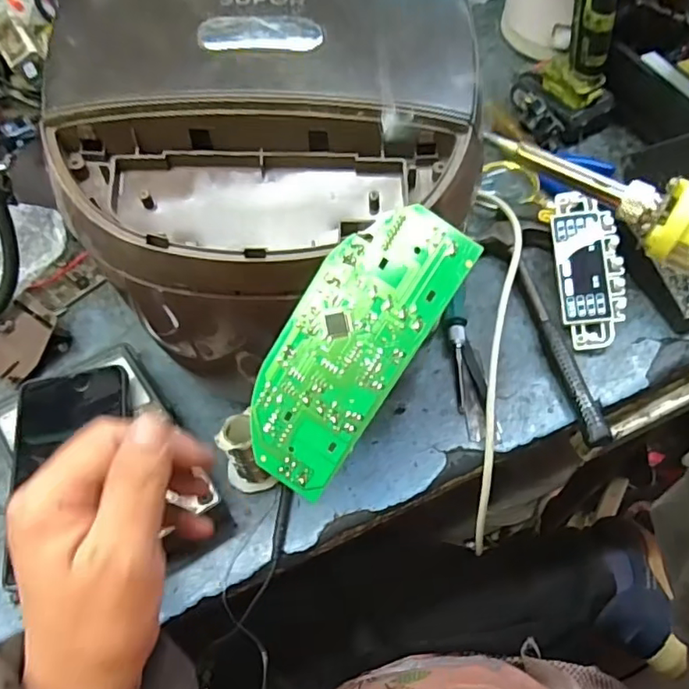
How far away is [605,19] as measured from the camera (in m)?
0.63

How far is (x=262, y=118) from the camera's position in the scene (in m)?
0.34

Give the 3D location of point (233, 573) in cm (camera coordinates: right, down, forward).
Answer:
(-8.0, 17.3, 41.3)

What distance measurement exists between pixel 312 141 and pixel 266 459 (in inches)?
6.83

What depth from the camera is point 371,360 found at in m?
0.29

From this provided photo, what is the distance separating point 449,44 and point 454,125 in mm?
55

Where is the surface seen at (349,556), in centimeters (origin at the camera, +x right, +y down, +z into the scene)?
(0.7, 20.2, 51.3)

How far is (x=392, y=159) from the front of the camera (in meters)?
0.34

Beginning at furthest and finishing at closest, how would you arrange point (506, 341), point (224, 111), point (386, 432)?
point (506, 341), point (386, 432), point (224, 111)

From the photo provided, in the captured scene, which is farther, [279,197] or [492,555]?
[492,555]

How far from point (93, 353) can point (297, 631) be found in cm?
31.5

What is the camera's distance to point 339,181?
340 millimetres

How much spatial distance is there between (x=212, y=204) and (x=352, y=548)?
12.86 inches

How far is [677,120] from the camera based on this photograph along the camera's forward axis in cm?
68.1

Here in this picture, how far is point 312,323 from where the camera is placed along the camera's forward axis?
30.2 cm

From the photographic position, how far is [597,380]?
50.4 centimetres

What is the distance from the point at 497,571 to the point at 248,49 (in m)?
0.53

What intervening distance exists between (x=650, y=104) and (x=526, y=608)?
604mm

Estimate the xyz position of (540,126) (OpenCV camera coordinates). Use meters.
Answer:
(0.224, -0.234, 0.674)

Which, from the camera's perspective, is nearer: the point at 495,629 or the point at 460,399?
the point at 460,399

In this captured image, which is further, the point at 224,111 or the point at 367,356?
the point at 224,111

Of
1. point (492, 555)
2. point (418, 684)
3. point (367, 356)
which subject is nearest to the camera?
point (367, 356)

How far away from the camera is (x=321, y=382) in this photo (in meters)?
0.30
